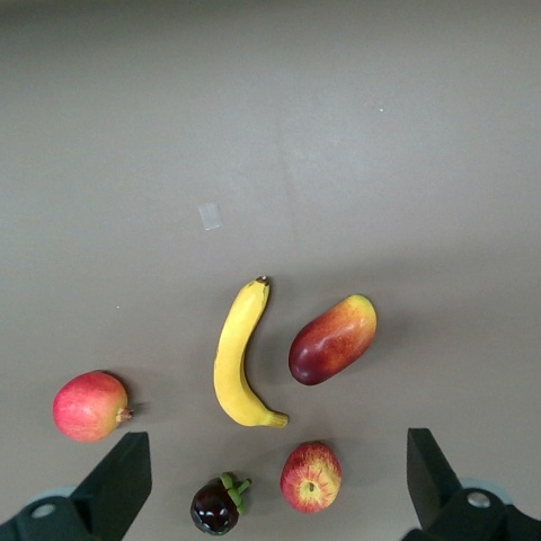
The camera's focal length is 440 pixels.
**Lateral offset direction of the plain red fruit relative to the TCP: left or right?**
Left.

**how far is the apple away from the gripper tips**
14.8 inches.

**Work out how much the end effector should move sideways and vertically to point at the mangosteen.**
Left: 4.1 inches; down: 9.7 inches.

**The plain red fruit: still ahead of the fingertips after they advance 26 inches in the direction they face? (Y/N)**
N.

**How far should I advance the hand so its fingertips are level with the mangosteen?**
13.5 inches.

